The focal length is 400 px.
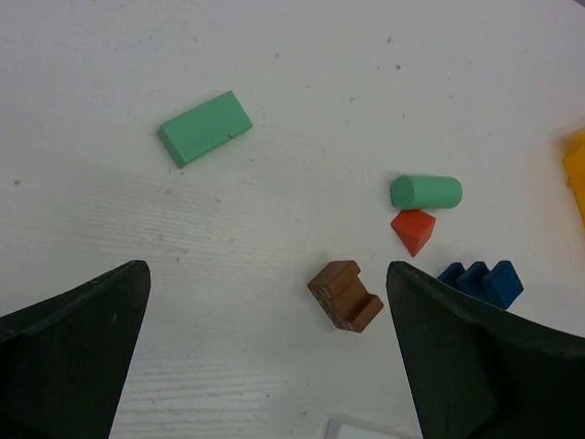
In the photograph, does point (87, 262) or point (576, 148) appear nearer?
point (87, 262)

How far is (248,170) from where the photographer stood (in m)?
0.294

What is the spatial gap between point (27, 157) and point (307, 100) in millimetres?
204

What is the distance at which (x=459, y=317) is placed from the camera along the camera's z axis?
0.089m

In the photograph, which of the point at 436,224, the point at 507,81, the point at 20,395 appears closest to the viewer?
the point at 20,395

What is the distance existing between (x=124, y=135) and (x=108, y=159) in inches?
0.74

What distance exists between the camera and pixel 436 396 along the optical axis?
0.104 m

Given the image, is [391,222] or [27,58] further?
[391,222]

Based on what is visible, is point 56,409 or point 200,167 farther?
point 200,167

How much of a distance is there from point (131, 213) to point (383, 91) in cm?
24.8

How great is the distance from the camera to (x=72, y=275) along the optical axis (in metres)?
0.232

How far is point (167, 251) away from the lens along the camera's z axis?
260mm

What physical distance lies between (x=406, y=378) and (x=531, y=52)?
0.426m

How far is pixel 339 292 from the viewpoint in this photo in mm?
290

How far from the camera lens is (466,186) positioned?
1.342 ft

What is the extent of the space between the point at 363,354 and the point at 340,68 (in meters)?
0.244

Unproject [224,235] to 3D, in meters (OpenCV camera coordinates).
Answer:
(-0.048, 0.011, 0.280)

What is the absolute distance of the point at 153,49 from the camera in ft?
0.895

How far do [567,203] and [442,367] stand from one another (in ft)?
1.635

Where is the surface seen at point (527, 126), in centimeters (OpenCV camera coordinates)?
(27.8, -11.0, 47.2)

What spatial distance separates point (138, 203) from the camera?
25.5 cm

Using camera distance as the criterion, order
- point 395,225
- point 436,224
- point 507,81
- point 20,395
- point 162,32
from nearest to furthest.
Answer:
point 20,395 < point 162,32 < point 395,225 < point 436,224 < point 507,81

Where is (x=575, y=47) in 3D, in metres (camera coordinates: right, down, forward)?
(0.388, -0.236, 0.549)
